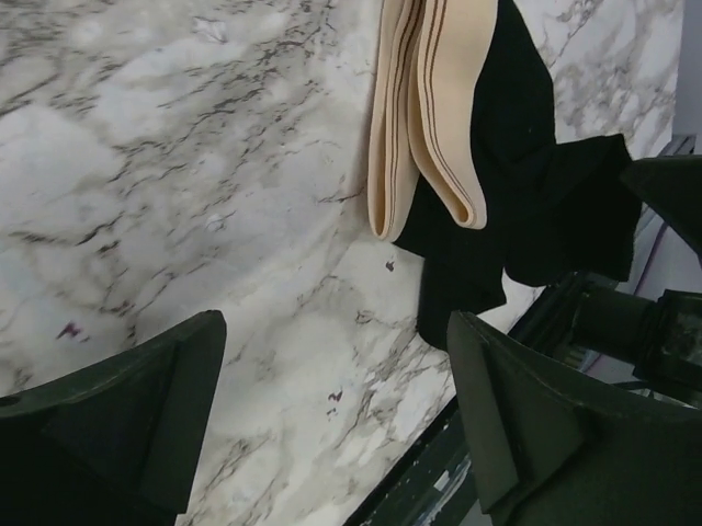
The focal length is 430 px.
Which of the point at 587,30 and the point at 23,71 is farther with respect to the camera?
the point at 587,30

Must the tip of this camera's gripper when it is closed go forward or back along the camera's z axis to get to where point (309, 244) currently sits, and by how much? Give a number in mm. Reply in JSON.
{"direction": "forward", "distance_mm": 52}

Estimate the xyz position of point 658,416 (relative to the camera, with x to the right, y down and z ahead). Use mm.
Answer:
(42, 20, 58)

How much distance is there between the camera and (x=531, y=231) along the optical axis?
255mm

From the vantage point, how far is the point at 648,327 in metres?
0.366

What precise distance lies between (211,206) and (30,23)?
7.3 cm

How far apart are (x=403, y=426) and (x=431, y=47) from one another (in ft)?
0.752

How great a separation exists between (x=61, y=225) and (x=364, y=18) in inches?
5.82

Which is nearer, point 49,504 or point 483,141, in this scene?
point 49,504

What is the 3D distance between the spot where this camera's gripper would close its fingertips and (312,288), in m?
0.062

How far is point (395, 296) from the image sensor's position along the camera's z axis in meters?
0.251

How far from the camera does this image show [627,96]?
0.397 m

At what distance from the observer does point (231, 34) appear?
0.154m

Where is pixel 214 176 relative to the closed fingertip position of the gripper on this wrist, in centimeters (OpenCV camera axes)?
(-4.7, -5.4, 1.5)

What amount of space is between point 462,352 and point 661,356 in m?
0.308

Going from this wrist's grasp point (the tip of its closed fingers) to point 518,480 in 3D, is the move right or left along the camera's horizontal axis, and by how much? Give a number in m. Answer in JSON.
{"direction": "right", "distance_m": 0.041}

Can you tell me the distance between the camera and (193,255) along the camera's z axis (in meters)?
0.166

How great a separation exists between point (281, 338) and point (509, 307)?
0.705 ft

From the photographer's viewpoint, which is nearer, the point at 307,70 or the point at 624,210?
the point at 307,70

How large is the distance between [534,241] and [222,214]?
7.26 inches

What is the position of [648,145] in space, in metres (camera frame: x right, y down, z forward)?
(0.324, -0.136, 0.468)

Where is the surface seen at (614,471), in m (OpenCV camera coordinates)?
(0.035, 0.027, 0.057)

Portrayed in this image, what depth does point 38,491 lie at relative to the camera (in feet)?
0.208

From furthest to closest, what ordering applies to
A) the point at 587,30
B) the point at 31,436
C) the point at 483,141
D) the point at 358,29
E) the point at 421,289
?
the point at 587,30 → the point at 421,289 → the point at 483,141 → the point at 358,29 → the point at 31,436

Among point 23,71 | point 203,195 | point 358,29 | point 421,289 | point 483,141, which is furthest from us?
point 421,289

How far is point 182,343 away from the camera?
4.44 inches

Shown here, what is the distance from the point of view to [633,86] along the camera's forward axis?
0.400 m
